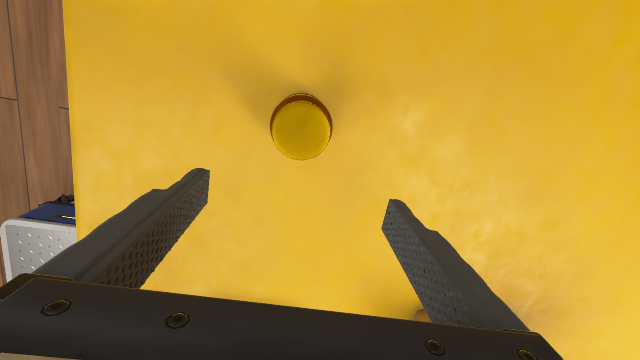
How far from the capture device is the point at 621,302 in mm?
503

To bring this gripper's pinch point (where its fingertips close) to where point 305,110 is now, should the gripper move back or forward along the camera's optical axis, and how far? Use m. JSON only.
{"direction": "forward", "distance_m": 0.083}

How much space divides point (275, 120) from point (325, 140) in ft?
0.172

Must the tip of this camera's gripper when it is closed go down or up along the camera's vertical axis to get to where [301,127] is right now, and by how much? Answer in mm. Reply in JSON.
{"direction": "up", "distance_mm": 65}

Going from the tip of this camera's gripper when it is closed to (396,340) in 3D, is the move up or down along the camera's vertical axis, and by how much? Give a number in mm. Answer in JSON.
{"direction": "down", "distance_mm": 24}

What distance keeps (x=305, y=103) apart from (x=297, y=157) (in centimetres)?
5.3

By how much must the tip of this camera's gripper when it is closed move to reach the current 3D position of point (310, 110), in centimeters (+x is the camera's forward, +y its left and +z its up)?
(8.3, -0.5, 8.1)

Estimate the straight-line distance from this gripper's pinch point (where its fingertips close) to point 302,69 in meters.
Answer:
0.214

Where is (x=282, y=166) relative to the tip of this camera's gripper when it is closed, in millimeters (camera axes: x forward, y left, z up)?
(192, 36, 32)

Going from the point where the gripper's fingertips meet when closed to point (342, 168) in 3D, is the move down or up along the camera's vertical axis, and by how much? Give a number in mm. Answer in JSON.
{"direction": "up", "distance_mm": 30}

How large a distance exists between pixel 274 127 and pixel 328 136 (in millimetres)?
53

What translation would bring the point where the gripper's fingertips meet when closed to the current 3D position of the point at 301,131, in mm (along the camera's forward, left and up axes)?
(89, 4, 62)

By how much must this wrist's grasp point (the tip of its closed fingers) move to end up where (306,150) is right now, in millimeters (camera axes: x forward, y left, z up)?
(95, 0, 44)

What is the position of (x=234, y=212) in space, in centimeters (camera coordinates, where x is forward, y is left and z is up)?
(41.5, 11.7, -4.5)

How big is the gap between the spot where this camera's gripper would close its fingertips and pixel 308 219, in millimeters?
221

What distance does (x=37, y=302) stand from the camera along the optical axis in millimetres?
63

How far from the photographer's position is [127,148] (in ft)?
1.249

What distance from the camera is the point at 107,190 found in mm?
396

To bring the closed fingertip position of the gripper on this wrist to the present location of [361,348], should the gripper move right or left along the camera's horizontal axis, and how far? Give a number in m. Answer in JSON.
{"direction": "right", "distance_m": 0.023}

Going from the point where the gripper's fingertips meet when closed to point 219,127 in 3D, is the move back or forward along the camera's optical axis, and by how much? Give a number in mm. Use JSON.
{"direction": "forward", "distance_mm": 172}
